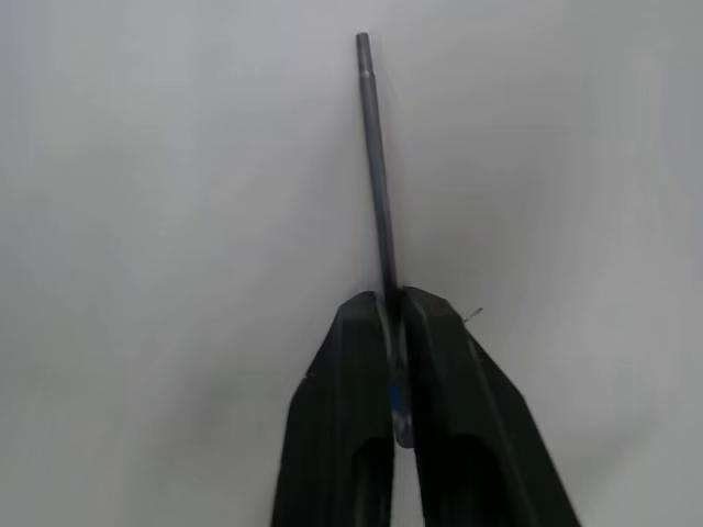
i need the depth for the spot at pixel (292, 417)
roughly 64 mm

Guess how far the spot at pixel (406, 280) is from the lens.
roughly 98 mm

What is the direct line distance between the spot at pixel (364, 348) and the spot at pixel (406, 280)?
roughly 30 mm

